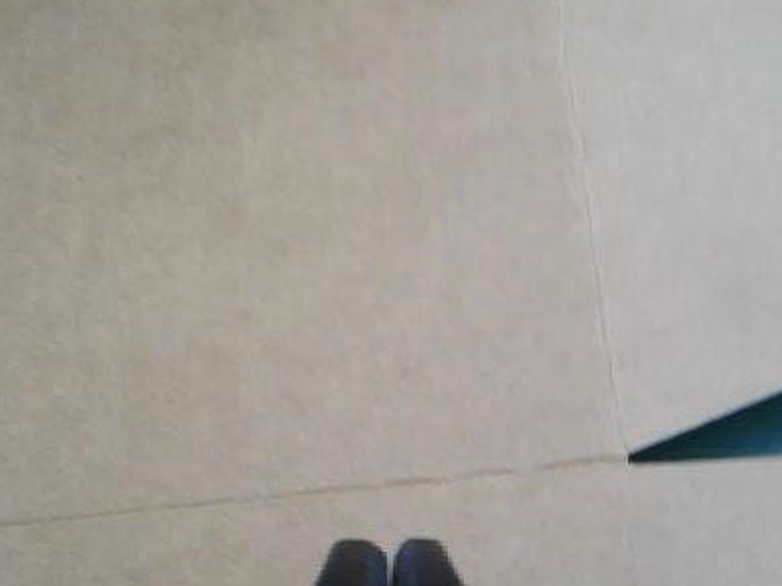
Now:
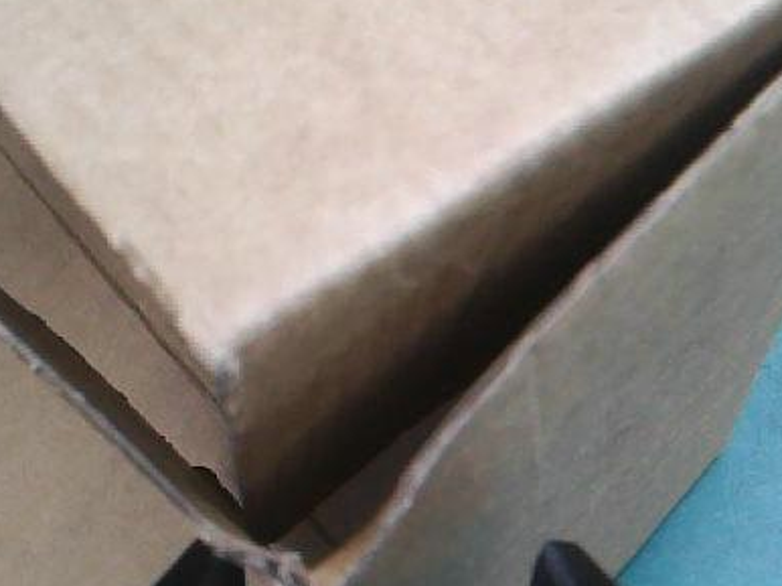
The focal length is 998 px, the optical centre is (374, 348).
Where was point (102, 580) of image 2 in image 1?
out of view
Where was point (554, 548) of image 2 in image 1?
on the gripper
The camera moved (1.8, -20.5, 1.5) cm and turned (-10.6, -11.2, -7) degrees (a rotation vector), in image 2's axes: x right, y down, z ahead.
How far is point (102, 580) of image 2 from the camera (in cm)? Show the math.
In image 1: out of view, so can't triangulate
Depth by eye ≈ 30.0 cm
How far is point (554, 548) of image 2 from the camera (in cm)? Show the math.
In image 1: it moves with the camera, so can't triangulate
Depth by eye ≈ 11.7 cm
